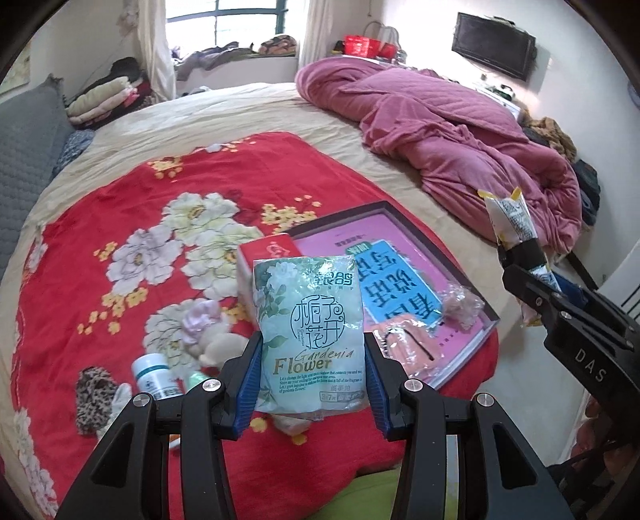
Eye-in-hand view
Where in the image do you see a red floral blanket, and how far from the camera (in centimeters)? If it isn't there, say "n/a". (119, 224), 40.0 cm
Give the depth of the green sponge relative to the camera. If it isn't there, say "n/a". n/a
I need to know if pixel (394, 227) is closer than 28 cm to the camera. no
